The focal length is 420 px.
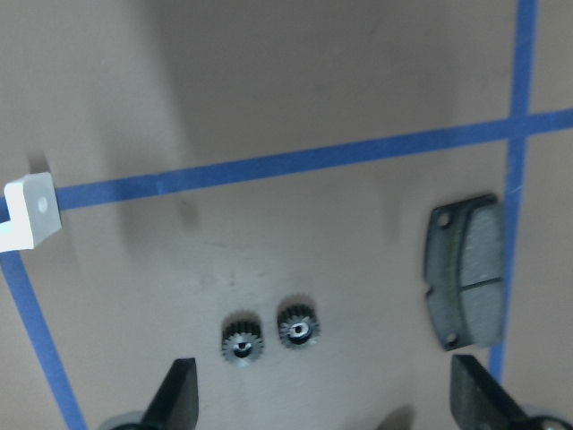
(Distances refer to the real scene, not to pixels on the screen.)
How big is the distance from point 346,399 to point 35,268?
182mm

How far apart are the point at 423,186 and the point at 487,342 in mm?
101

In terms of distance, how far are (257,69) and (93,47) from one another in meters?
0.064

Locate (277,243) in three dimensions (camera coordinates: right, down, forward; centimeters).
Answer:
(-0.5, 1.3, 20.3)

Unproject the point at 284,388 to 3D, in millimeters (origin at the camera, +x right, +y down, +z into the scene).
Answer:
(-3, 98, 236)

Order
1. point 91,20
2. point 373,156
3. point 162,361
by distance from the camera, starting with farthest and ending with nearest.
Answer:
point 162,361 → point 373,156 → point 91,20

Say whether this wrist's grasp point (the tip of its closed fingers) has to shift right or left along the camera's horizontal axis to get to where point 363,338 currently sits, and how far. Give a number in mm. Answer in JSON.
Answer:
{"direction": "right", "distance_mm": 29}

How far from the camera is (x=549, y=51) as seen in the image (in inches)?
7.51

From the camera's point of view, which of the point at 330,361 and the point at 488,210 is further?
the point at 330,361

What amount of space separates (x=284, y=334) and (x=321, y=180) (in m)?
0.082

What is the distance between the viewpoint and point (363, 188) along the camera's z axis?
0.200m

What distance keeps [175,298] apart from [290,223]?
2.67 inches

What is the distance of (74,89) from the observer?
16.6 centimetres

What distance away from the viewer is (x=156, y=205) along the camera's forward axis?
7.39 inches

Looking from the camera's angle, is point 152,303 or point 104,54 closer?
point 104,54

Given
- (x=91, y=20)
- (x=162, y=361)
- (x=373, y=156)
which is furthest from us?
(x=162, y=361)

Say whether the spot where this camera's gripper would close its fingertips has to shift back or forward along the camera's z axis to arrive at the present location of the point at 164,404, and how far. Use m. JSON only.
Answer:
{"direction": "back", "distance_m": 0.045}

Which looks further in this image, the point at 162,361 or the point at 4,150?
the point at 162,361

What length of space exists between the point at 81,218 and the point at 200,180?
0.181 feet

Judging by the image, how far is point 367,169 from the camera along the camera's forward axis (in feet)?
0.647

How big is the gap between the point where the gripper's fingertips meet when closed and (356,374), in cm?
9.1

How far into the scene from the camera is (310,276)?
21.3 centimetres

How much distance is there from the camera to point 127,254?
0.193 metres

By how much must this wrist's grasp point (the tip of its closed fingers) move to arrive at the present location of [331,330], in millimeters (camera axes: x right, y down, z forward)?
(11, 4, 66)

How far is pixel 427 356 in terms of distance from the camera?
0.244 metres

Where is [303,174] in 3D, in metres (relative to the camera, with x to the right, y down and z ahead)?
(0.007, -0.020, 0.193)

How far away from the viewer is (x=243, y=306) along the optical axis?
21.3 centimetres
